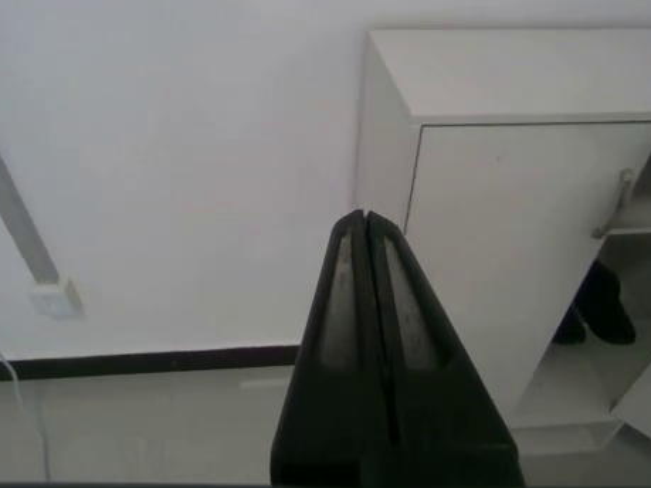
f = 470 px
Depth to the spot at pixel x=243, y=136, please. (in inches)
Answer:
Somewhere near 27.1 in.
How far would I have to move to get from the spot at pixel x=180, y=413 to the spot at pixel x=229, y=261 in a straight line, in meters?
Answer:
Just about 0.365 m.
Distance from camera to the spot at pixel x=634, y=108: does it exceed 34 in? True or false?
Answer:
false
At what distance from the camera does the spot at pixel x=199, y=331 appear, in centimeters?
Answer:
Maybe 95.1 cm.
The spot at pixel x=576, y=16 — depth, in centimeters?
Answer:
It's roughly 63.0 cm from the lens.
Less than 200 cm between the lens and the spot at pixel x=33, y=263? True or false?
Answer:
true
